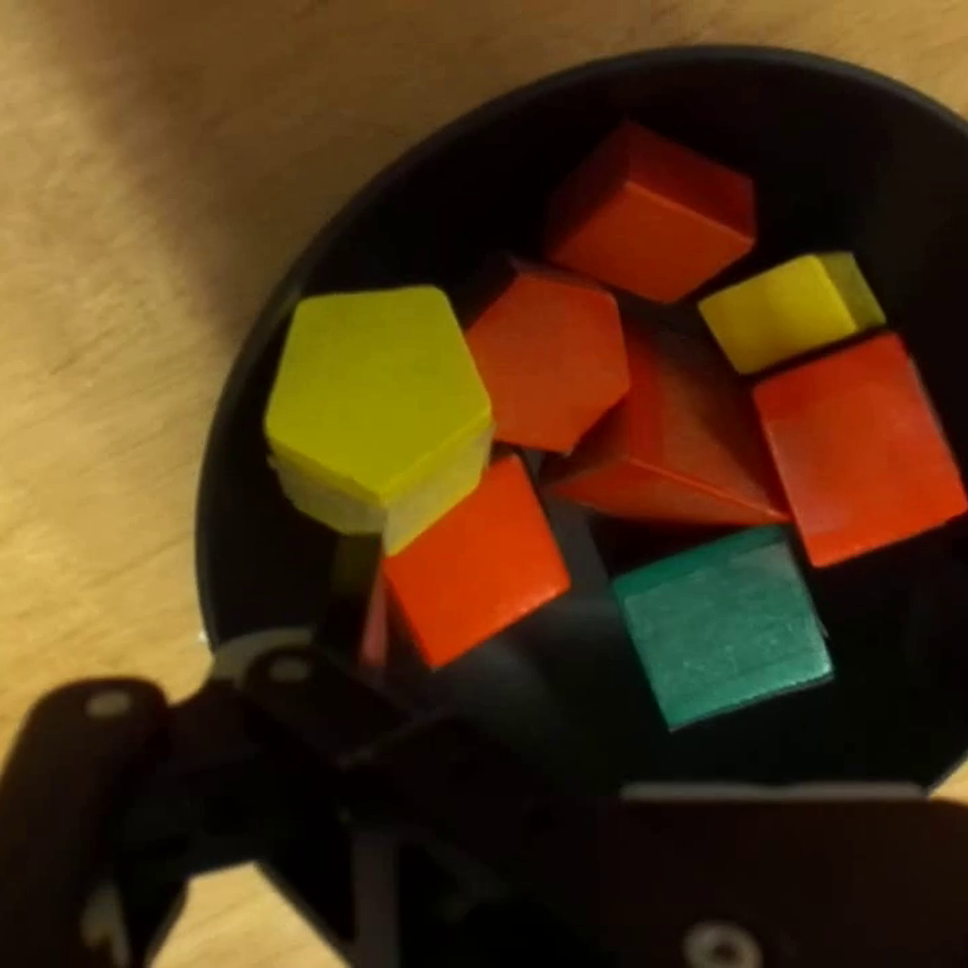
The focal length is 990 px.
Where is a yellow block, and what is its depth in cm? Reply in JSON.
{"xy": [804, 304], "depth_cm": 20.0}
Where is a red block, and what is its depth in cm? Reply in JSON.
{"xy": [858, 445], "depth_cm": 19.9}
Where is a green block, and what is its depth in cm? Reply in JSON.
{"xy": [721, 616], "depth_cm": 22.0}
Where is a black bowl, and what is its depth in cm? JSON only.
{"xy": [888, 183], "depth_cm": 18.3}
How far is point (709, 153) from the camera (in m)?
0.191
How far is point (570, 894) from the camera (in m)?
0.073
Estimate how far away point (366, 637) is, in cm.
12.8
